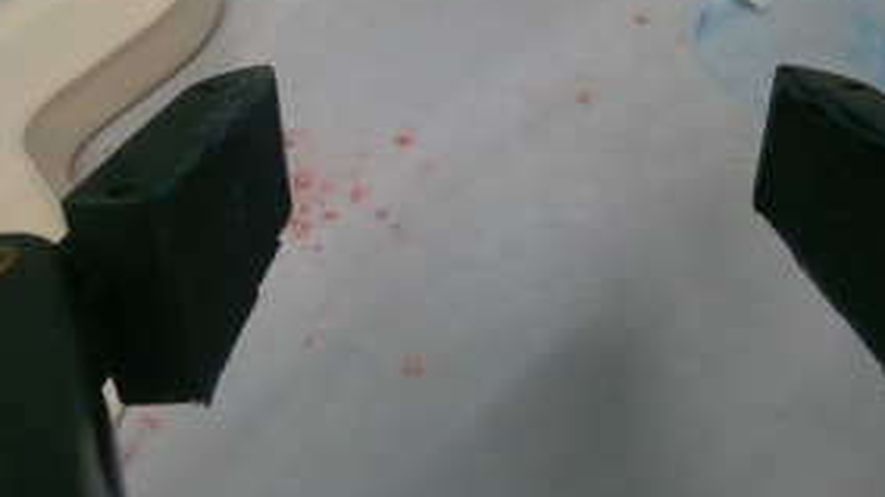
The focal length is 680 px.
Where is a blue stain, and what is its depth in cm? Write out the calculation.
Location: (820, 29)
Opposite edges: (702, 49), (883, 13)
Apparent size = √((883 - 702)² + (49 - 13)²) = 185 px
Real size ≈ 4.3 cm
Depth = focal length · real size / apparent size = 680 · 4.3 / 185 = 15.8 cm
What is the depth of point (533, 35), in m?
0.182
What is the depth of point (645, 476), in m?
0.116
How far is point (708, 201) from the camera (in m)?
0.143
